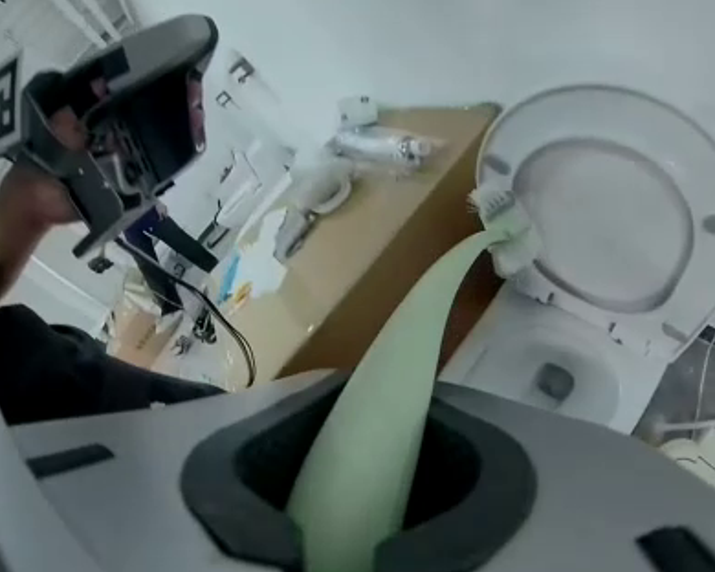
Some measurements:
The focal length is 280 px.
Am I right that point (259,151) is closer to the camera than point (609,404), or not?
No
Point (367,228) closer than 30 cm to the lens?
No
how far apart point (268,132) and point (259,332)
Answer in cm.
Looks like 204.2 cm.
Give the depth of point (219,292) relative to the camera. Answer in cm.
Its depth is about 78.8 cm.
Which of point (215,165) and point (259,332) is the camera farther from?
Point (215,165) is deeper.
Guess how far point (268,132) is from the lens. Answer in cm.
Estimated at 201.3 cm.
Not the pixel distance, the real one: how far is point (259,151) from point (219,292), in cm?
About 144.7 cm apart.
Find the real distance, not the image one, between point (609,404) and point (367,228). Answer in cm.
58.1 cm
